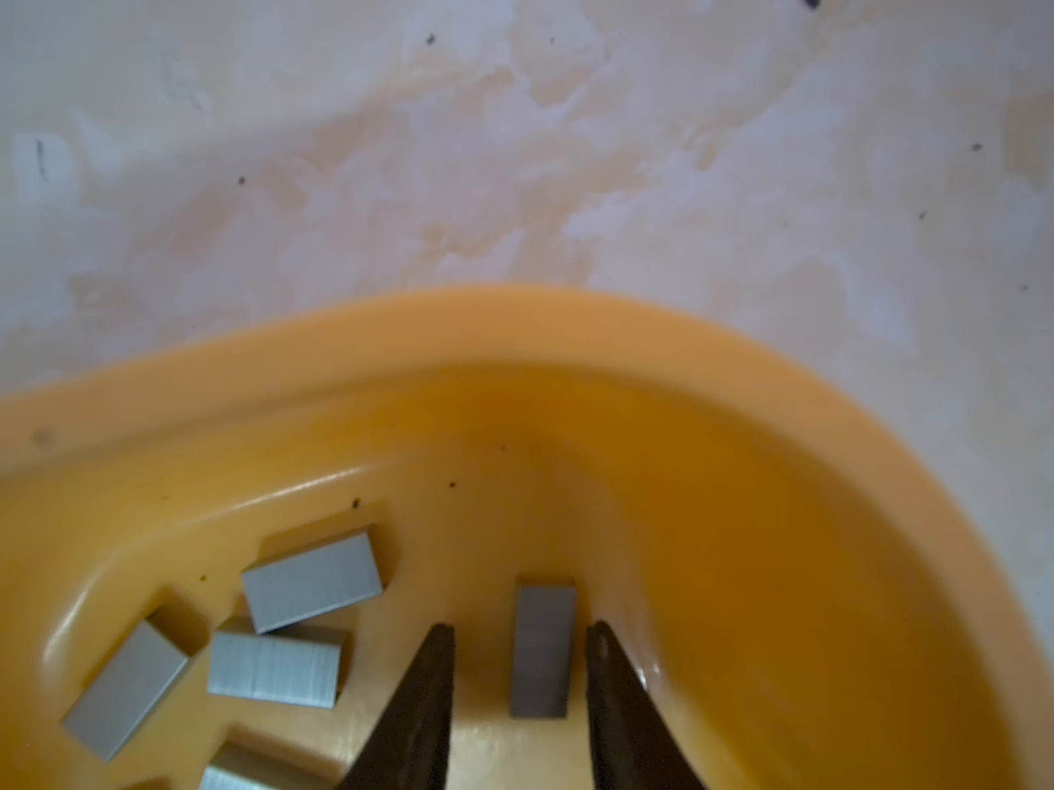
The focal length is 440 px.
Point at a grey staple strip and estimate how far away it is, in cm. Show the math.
Pixel: (147, 665)
Edge pixels: (82, 744), (167, 640)
Apparent size = sqrt((167 - 82)^2 + (744 - 640)^2) = 134 px
Real size: about 2.6 cm
Distance from the camera = focal length * real size / apparent size = 440 * 2.6 / 134 = 8.5 cm
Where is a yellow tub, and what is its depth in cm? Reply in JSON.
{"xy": [551, 434], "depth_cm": 9.7}
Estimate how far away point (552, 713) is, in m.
0.10
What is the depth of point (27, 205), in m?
0.09
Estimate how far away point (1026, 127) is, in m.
0.10
